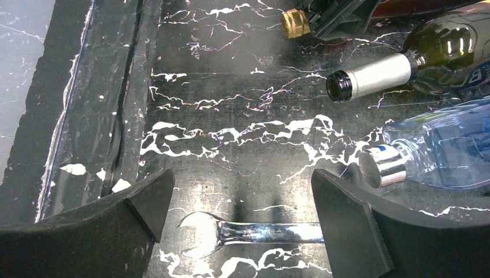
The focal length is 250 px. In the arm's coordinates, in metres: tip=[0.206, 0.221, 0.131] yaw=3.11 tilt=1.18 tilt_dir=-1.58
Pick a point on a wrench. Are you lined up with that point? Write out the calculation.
Wrench: at (227, 233)
Spot straight below the gripper: (247, 194)
Offset right in the picture ≈ -0.021 m
Offset up in the picture ≈ -0.039 m
Picture right, in the arm's axes = (cos(yaw), sin(yaw)) = (cos(3.11), sin(3.11)) = (-1.000, 0.032)
Picture up, in the arm's axes = (-sin(yaw), cos(yaw)) = (-0.032, -1.000)
Move = offset right · picture right + offset up · picture up = -0.021 · (-1.000, 0.032) + (-0.039) · (-0.032, -1.000) = (0.022, 0.038) m
Goal = tip + move = (0.206, 0.221) + (0.022, 0.038) = (0.228, 0.259) m
Length of the move = √(0.022² + 0.038²) = 0.044 m
Lined up (within 0.02 m)? 0.044 ≥ 0.02, so no
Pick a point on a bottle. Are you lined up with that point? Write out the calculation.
Bottle: at (441, 63)
Spot straight below the gripper: (247, 194)
Offset right in the picture ≈ 0.173 m
Offset up in the picture ≈ 0.103 m
Picture right, in the arm's axes = (cos(yaw), sin(yaw)) = (cos(3.11), sin(3.11)) = (-1.000, 0.032)
Picture up, in the arm's axes = (-sin(yaw), cos(yaw)) = (-0.032, -1.000)
Move = offset right · picture right + offset up · picture up = 0.173 · (-1.000, 0.032) + 0.103 · (-0.032, -1.000) = (-0.176, -0.097) m
Goal = tip + move = (0.206, 0.221) + (-0.176, -0.097) = (0.030, 0.124) m
Length of the move = √((-0.176)² + (-0.097)²) = 0.201 m
Lined up (within 0.02 m)? 0.201 ≥ 0.02, so no
